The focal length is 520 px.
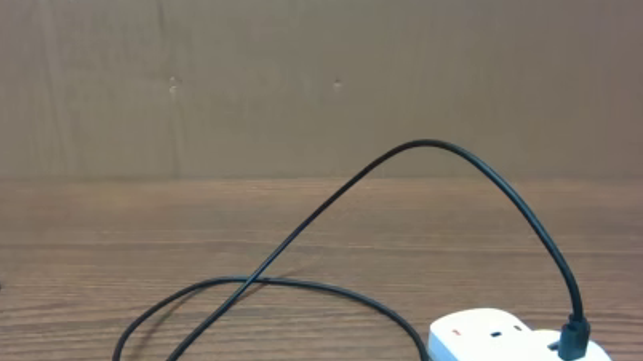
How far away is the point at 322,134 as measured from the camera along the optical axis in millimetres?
618

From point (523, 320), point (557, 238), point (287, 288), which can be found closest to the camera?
point (523, 320)

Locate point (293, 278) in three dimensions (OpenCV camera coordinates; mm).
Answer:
(-25, 84, 440)

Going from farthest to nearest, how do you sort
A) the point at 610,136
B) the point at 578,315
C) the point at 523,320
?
the point at 610,136 → the point at 523,320 → the point at 578,315

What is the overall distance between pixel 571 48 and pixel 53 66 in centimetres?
57.8

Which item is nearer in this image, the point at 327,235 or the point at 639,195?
the point at 327,235

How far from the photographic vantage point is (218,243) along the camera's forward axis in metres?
0.492

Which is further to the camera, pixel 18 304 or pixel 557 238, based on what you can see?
pixel 557 238

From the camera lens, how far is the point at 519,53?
0.584 m

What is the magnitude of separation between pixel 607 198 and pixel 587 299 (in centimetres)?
20.3

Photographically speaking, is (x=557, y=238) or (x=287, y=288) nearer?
(x=287, y=288)

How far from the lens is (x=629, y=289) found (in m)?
0.429

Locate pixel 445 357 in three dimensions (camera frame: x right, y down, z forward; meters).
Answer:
(0.078, 0.112, 0.335)

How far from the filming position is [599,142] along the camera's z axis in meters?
0.623

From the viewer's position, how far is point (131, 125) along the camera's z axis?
61.3 centimetres

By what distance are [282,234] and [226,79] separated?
202mm

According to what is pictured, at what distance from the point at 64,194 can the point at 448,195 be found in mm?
445

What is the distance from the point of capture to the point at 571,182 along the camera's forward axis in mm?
615

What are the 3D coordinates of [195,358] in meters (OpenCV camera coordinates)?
(-0.087, 0.124, 0.348)

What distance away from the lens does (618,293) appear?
1.394 ft

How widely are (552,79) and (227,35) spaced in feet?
1.172

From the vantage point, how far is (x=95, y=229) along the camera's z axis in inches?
20.27

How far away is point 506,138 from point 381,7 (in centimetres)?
20.8
